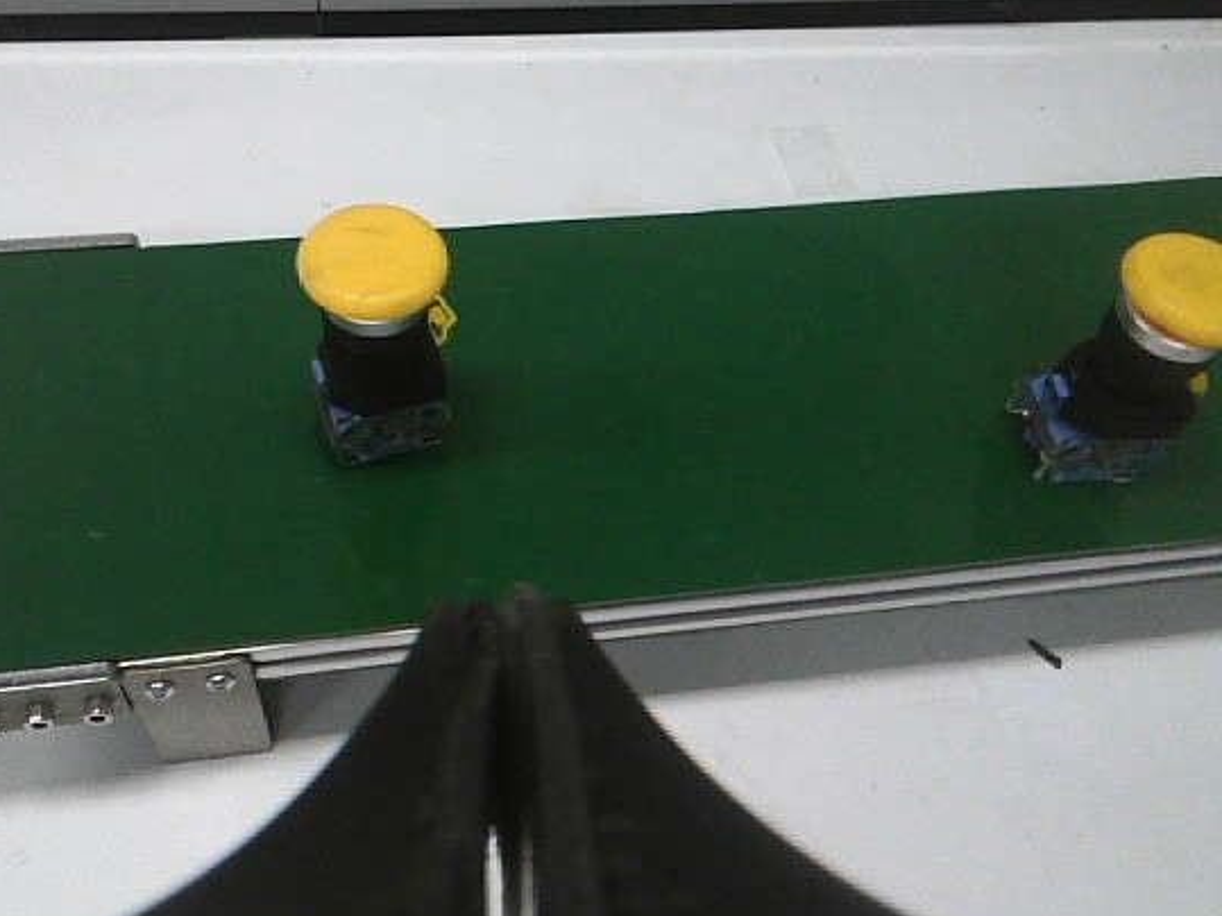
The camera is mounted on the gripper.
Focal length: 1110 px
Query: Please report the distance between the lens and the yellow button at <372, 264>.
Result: 27.5 cm
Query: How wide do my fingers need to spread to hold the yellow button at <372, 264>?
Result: 3.7 cm
